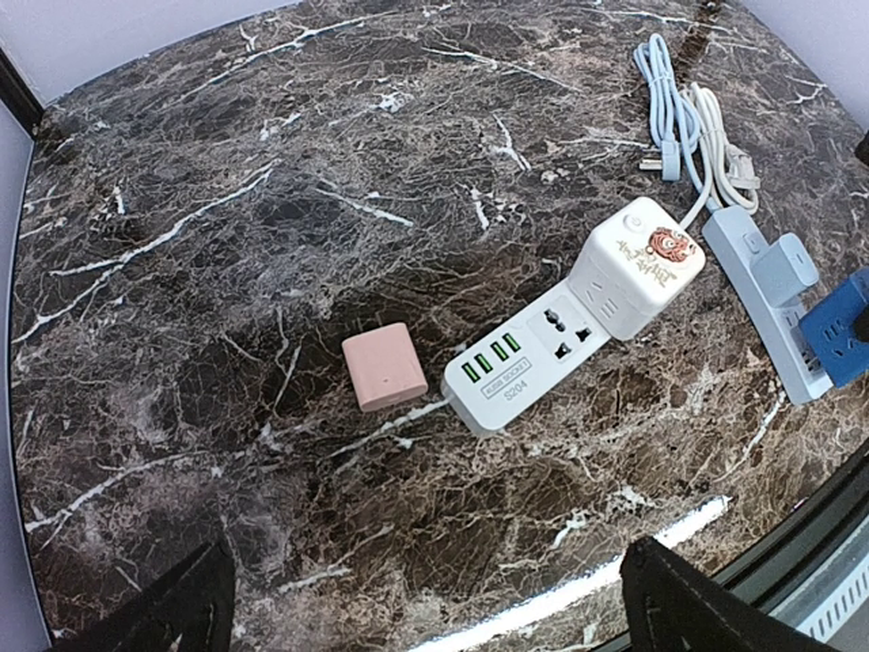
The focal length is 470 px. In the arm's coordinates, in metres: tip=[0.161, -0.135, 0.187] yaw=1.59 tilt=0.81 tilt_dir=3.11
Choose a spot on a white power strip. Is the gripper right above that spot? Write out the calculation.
White power strip: at (530, 353)
Where the gripper would land: (419, 533)
Offset right in the image ≈ 0.067 m
Offset up in the image ≈ 0.103 m
Image right, in the arm's axes = (cos(yaw), sin(yaw)) = (cos(1.59), sin(1.59)) = (-0.019, 1.000)
Image up, in the arm's axes = (-sin(yaw), cos(yaw)) = (-1.000, -0.019)
Move = offset right * image right + offset up * image up = 0.067 * (-0.019, 1.000) + 0.103 * (-1.000, -0.019) = (-0.104, 0.065) m
New position = tip + move = (0.161, -0.135) + (-0.104, 0.065) = (0.057, -0.070) m
Distance to move = sqrt((-0.104)^2 + 0.065^2) = 0.123 m
Lined up (within 0.02 m)? 0.123 >= 0.02, so no
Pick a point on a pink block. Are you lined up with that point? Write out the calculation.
Pink block: at (387, 376)
Where the gripper would land: (419, 533)
Offset right in the image ≈ -0.017 m
Offset up in the image ≈ 0.091 m
Image right, in the arm's axes = (cos(yaw), sin(yaw)) = (cos(1.59), sin(1.59)) = (-0.019, 1.000)
Image up, in the arm's axes = (-sin(yaw), cos(yaw)) = (-1.000, -0.019)
Move = offset right * image right + offset up * image up = -0.017 * (-0.019, 1.000) + 0.091 * (-1.000, -0.019) = (-0.091, -0.019) m
New position = tip + move = (0.161, -0.135) + (-0.091, -0.019) = (0.070, -0.154) m
Distance to move = sqrt((-0.091)^2 + (-0.019)^2) = 0.093 m
Lined up (within 0.02 m)? 0.093 >= 0.02, so no
